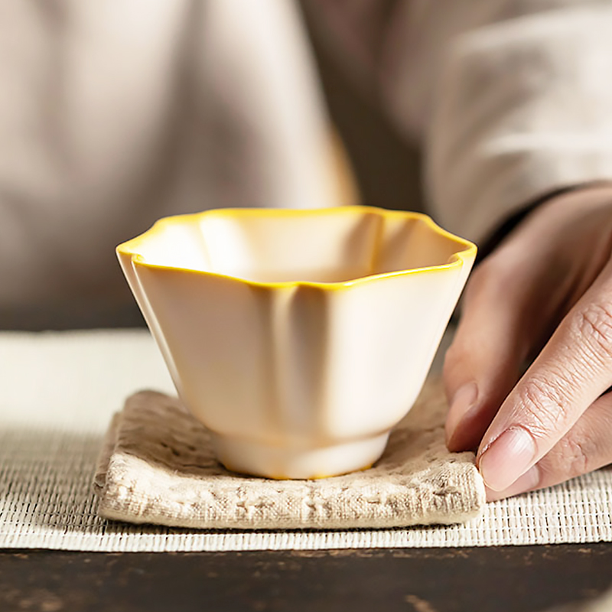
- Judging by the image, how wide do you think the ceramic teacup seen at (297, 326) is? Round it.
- approximately 6 cm
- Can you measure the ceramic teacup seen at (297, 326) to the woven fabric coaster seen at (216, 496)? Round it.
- approximately 4 cm
